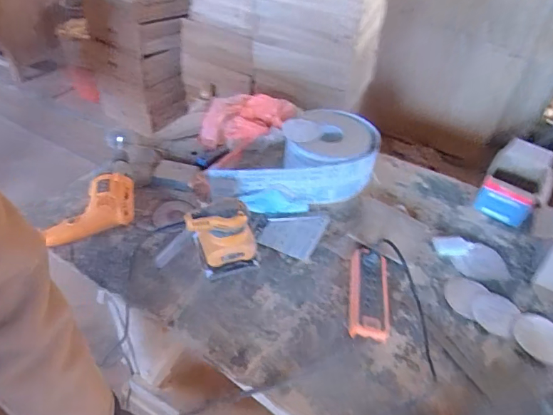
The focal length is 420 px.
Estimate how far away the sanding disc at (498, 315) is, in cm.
81.2
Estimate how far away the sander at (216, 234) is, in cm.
81.2
